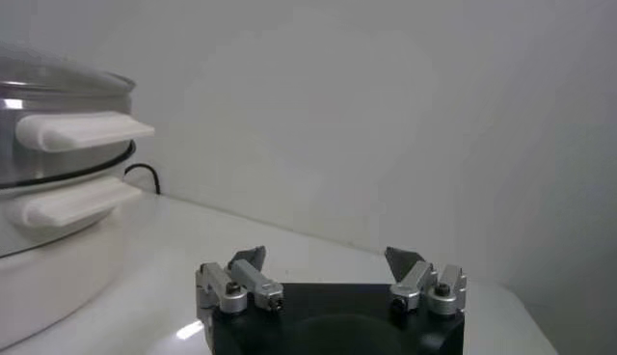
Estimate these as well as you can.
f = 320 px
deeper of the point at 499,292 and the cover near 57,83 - the point at 499,292
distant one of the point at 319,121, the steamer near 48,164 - the point at 319,121
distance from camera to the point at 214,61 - 529 mm
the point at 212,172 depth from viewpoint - 579 mm
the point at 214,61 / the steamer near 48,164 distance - 345 mm
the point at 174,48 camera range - 539 mm
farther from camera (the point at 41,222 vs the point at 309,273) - the point at 309,273
